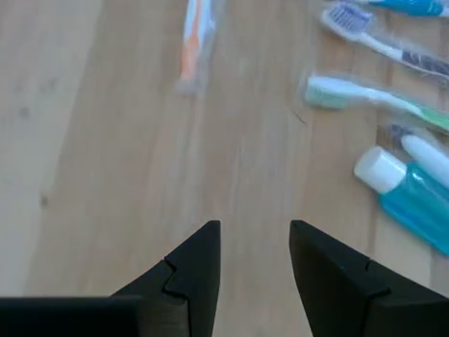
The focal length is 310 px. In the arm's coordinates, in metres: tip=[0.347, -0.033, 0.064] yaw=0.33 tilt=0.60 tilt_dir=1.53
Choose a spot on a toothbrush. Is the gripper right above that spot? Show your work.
Toothbrush: at (345, 18)
Where the gripper would land: (215, 234)
Error right in the image ≈ 0.080 m
Error up in the image ≈ 0.134 m
Image right, in the arm's axes = (cos(yaw), sin(yaw)) = (cos(0.33), sin(0.33)) = (0.946, 0.324)
Image up, in the arm's axes = (-sin(yaw), cos(yaw)) = (-0.324, 0.946)
Move = error right × image right + error up × image up = 0.080 × (0.946, 0.324) + 0.134 × (-0.324, 0.946) = (0.032, 0.153) m
Goal = tip + move = (0.347, -0.033) + (0.032, 0.153) = (0.379, 0.120) m
Distance to move = √(0.032² + 0.153²) = 0.156 m
Lined up (within 0.02 m)? 0.156 ≥ 0.02, so no
